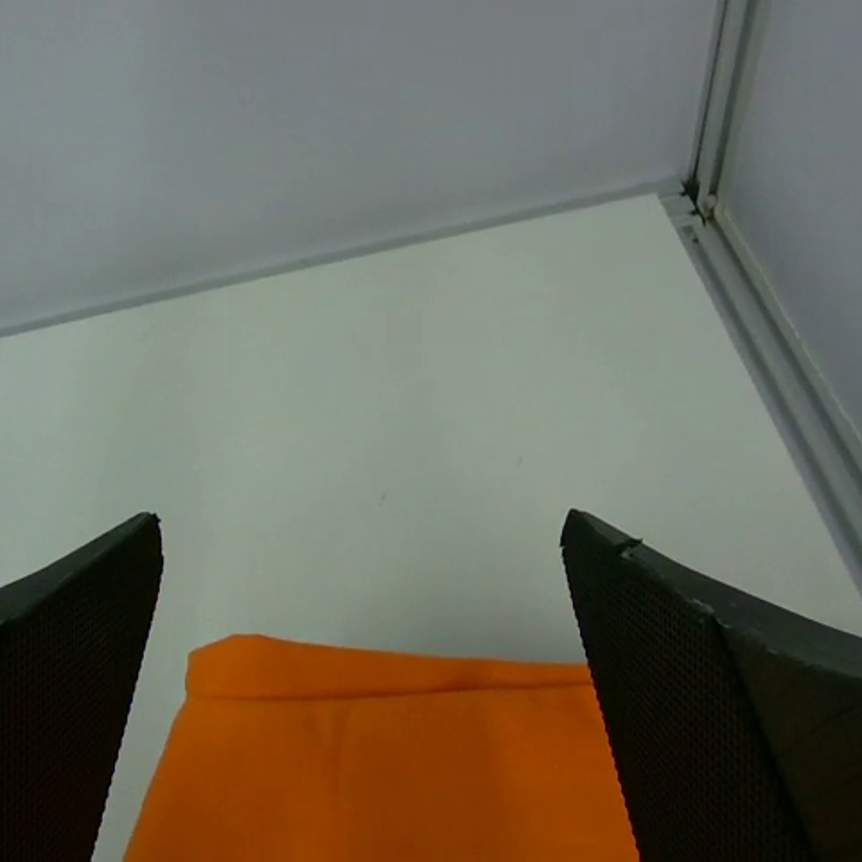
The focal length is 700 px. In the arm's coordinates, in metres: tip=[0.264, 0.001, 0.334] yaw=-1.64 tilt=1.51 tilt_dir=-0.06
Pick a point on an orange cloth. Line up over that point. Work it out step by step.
Orange cloth: at (309, 753)
Where the gripper would land: (468, 753)
Offset right in the picture ~ -0.071 m
Offset up in the picture ~ 0.002 m
Picture right, in the arm's axes = (cos(yaw), sin(yaw)) = (cos(-1.64), sin(-1.64)) = (-0.069, -0.998)
Picture up, in the arm's axes = (-sin(yaw), cos(yaw)) = (0.998, -0.069)
Move = offset right * picture right + offset up * picture up = -0.071 * (-0.069, -0.998) + 0.002 * (0.998, -0.069) = (0.007, 0.071) m
Goal = tip + move = (0.264, 0.001) + (0.007, 0.071) = (0.271, 0.072) m
Distance to move = sqrt(0.007**2 + 0.071**2) = 0.071 m
Lined up before the move (within 0.02 m)? 0.071 >= 0.02, so no
